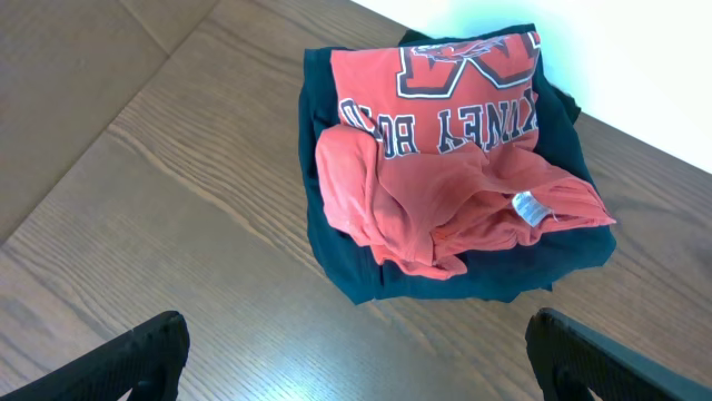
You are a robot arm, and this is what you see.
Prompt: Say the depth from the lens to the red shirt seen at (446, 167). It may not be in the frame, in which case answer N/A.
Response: roughly 30.6 cm

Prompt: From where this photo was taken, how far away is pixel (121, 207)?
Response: roughly 46.0 cm

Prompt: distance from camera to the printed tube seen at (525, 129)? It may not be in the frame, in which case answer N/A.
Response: N/A

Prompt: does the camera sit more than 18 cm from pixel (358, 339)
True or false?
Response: true

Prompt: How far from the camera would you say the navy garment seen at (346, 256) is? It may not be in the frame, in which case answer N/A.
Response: roughly 31.3 cm

